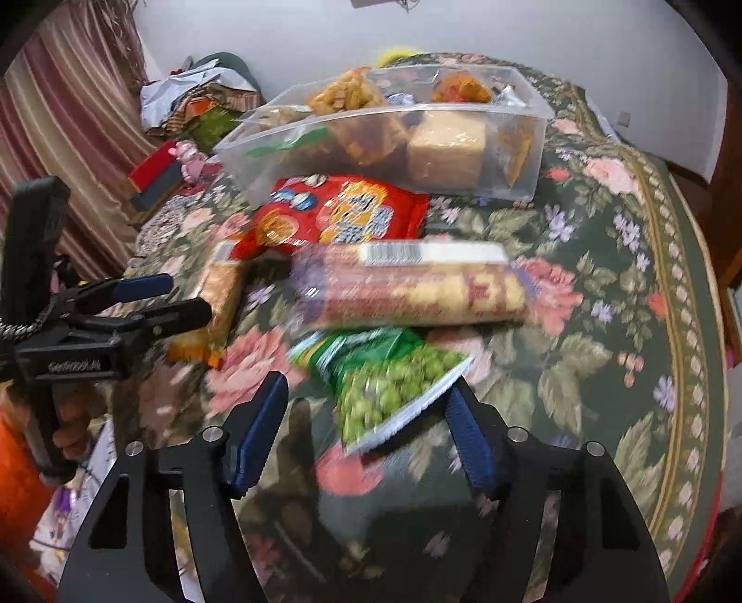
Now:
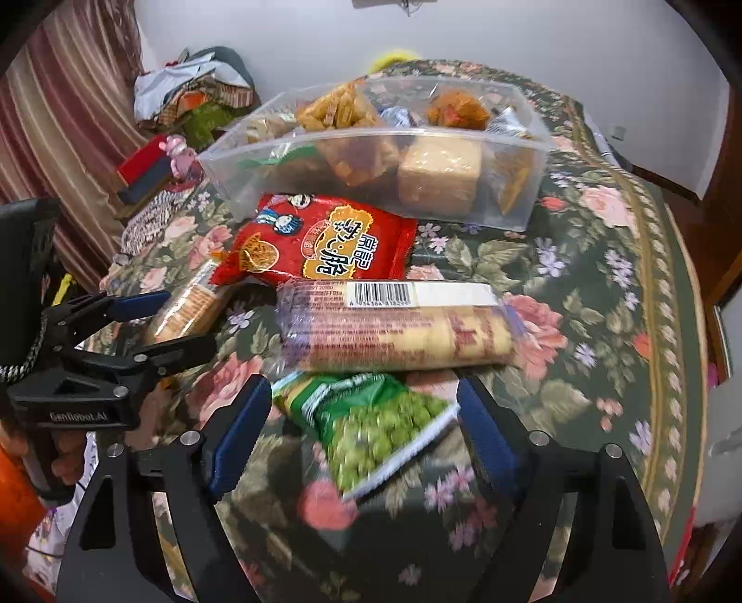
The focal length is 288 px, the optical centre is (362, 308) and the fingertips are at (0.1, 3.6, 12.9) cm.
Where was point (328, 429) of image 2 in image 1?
[339, 382]
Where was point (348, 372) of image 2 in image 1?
[363, 327]
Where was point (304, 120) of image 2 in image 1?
[315, 106]
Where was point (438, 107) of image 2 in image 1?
[442, 92]
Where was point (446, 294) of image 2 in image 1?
[458, 253]
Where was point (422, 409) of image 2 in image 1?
[435, 361]
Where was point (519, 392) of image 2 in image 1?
[538, 348]
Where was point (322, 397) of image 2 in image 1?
[336, 351]
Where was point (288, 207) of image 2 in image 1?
[303, 187]
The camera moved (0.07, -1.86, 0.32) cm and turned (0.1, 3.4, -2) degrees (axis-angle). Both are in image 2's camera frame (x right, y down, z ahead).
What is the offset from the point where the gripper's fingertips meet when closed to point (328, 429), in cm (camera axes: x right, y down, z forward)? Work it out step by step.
Same point in image 1: (339, 382)
Lens distortion: too large to triangulate
Depth by eye ≈ 10.8 cm
Right of the camera ≈ -1.4 cm
Down from the camera ≈ 4.9 cm
From the fingertips = (right, down, depth) - fingertips = (-1.4, 4.9, 10.8) - (0.1, 3.6, 12.9) = (-1.5, 1.3, -2.1) cm
Is that point where the fingertips would close? yes
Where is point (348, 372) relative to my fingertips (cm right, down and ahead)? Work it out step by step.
Same point in image 1: (363, 327)
Lens distortion: small
With the camera's turn undone = (363, 327) rotated by (-0.1, -3.4, 2) degrees = (345, 327)
Shift in y = 327 - 372 = -45 px
Pixels from centre = 327 - 308 = 19 px
Depth = (focal length · move down - pixels from centre · move ahead) / shift = (288 · (-1.86) - 19 · 0.32) / (-45) = (-535.68 - 6.08) / (-45) = -541.76 / (-45) = 12.0 cm
Right of the camera = (x - centre x) · depth / focal length = (348 - 362) · 12.0 / 288 = -0.6 cm
Down from the camera = (y - centre y) · depth / focal length = (372 - 308) · 12.0 / 288 = 2.7 cm
From the fingertips = (right, down, depth) - fingertips = (-0.6, 2.7, 12.0) - (0.1, 3.6, 12.9) = (-0.7, -0.9, -0.9) cm
Is that point where the fingertips would close? maybe
